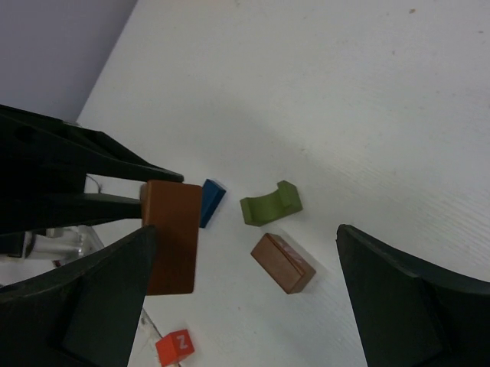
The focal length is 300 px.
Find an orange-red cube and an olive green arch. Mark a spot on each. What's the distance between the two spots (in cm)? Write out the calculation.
Orange-red cube: at (174, 345), depth ≈ 35.3 cm
Olive green arch: at (270, 204), depth ≈ 33.8 cm
Offset across the image ≈ 20.2 cm
Depth offset = 35.3 − 33.8 = 1.5 cm
Distance = √(offset across the image² + depth offset²) = √(20.2² + 1.5²) = 20.3 cm
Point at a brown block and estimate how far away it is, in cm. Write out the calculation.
Location: (283, 262)
Edge pixels: (259, 240), (305, 286)
Span in the image = √((305 − 259)² + (286 − 240)²) = 65 px
Physical span ≈ 6.4 cm
Depth = focal length × physical span / span in the image = 300 × 6.4 / 65 = 29.5 cm
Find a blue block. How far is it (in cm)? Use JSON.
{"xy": [211, 200], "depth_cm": 38.6}
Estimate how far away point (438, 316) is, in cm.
7.0
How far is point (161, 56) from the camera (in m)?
0.544
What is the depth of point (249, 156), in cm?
38.2
